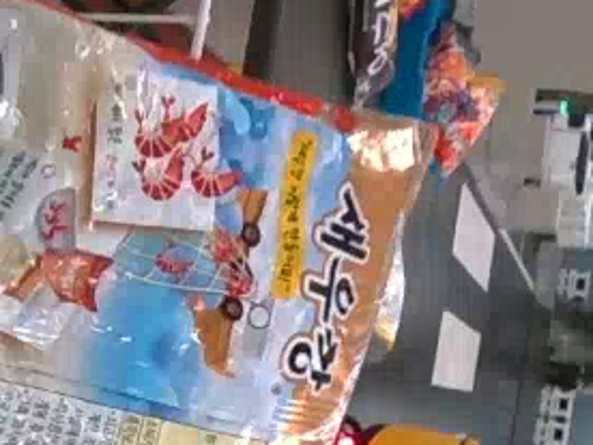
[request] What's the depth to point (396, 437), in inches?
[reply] 123.3 in
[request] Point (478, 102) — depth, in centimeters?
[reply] 143.5 cm
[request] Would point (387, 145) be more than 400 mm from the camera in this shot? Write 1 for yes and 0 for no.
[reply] 0
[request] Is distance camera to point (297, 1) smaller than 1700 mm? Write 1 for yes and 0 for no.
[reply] 1
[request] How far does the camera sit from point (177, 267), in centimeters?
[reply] 20.6 cm
